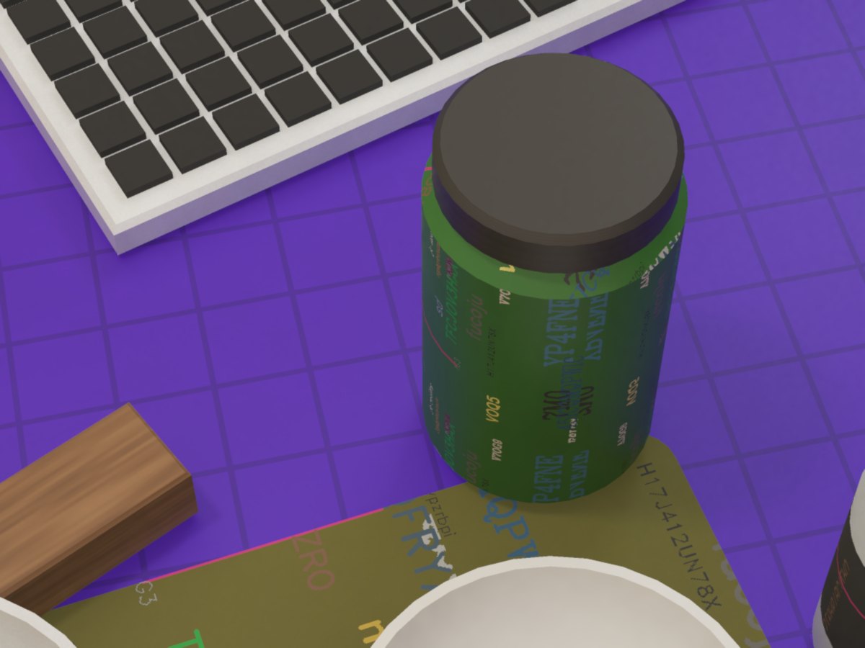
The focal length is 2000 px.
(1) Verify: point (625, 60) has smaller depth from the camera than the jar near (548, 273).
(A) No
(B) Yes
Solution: A
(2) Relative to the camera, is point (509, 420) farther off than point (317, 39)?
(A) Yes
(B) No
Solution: B
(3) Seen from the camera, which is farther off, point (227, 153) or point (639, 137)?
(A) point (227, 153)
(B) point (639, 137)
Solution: A
